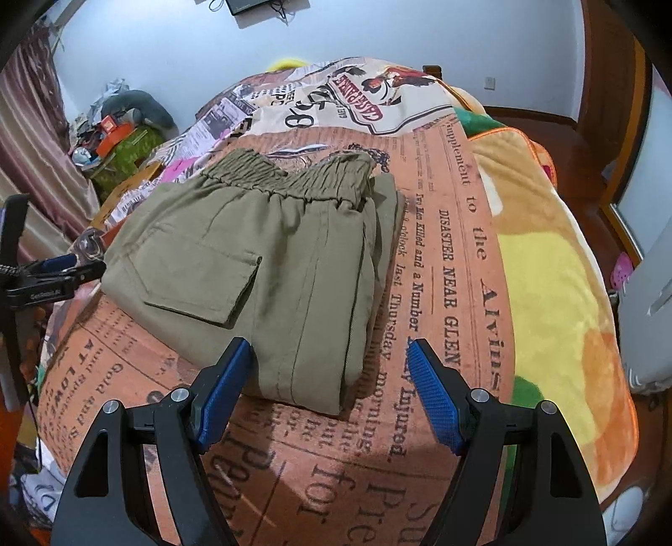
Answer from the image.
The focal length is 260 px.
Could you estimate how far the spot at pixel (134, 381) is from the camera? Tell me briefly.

Its depth is about 10.7cm.

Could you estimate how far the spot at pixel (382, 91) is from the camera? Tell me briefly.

Its depth is about 40.7cm.

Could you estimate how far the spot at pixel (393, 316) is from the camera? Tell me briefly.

Its depth is about 15.1cm.

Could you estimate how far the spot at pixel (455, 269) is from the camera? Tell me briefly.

Its depth is about 17.5cm.

